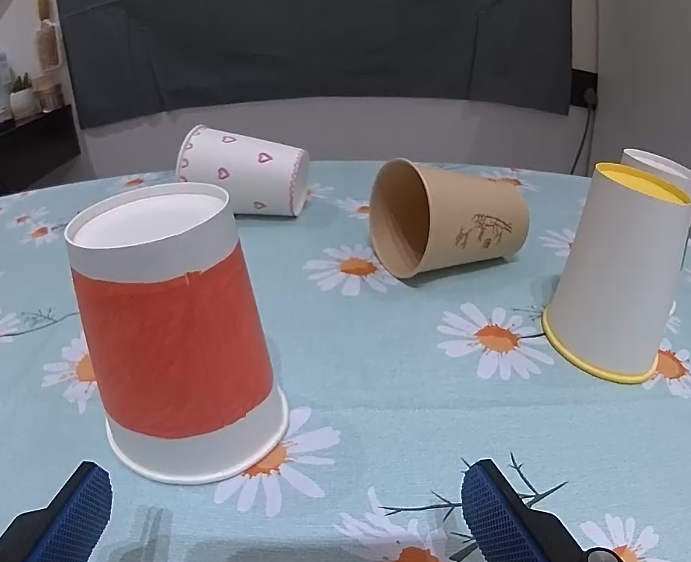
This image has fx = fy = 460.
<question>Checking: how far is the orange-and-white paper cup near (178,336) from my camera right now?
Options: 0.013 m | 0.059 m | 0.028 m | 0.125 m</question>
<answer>0.125 m</answer>
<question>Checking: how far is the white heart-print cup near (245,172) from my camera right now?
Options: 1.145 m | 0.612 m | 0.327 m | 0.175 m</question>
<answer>0.327 m</answer>
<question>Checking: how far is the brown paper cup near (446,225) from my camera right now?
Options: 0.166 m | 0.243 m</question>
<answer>0.243 m</answer>
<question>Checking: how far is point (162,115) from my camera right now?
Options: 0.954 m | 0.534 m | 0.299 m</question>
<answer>0.954 m</answer>
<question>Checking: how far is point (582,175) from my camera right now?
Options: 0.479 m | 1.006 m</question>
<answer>1.006 m</answer>
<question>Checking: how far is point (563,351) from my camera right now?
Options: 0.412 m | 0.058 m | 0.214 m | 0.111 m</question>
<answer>0.214 m</answer>
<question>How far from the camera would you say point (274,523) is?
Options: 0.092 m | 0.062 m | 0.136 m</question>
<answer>0.136 m</answer>
